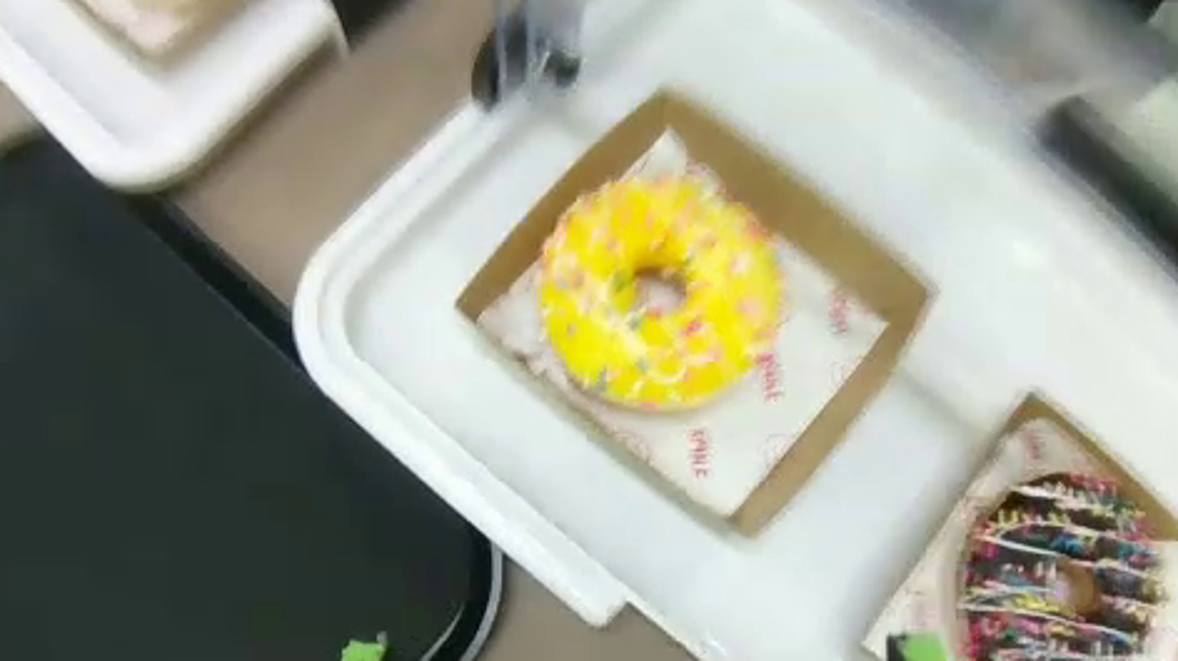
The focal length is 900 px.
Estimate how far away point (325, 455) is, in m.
0.348
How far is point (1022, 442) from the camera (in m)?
0.341
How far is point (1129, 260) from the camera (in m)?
0.382
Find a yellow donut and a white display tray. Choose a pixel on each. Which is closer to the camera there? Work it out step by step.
Yellow donut: pixel (632, 355), depth ≈ 32.9 cm
White display tray: pixel (1051, 305), depth ≈ 37.9 cm
Comparison: 32.9 < 37.9
Answer: yellow donut
